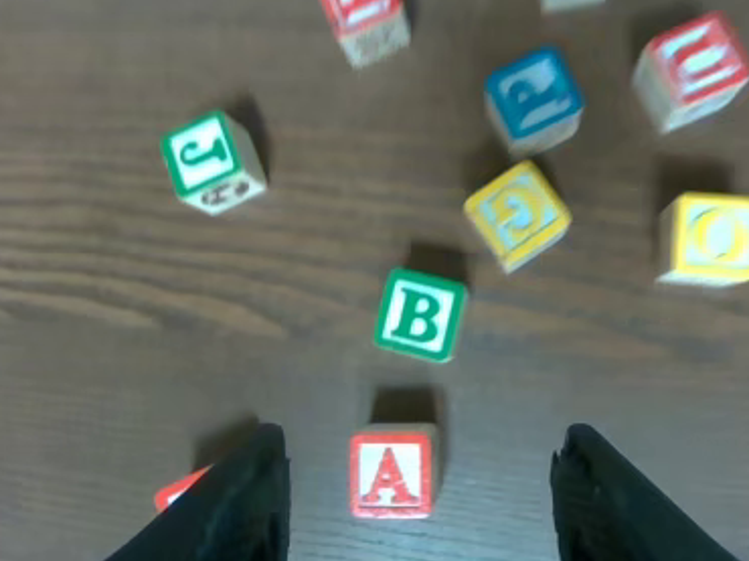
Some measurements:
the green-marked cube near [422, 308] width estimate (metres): 0.030
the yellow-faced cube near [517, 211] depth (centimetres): 25.2
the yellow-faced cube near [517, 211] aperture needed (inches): 1.2
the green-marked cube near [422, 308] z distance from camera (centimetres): 25.0
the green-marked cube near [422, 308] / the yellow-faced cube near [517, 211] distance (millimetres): 52
